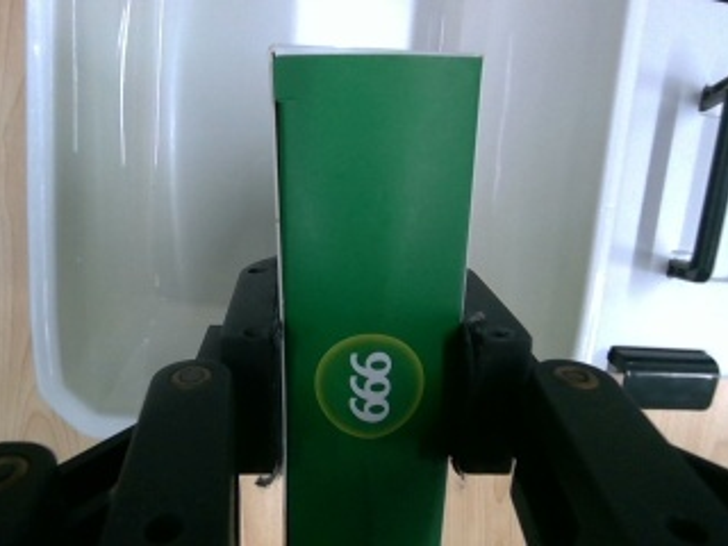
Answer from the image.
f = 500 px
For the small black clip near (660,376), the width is 0.034 metres.
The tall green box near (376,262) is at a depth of 0.078 metres.
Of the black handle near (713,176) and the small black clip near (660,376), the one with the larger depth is the small black clip.
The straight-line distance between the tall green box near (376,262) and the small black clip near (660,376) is 0.286 metres.
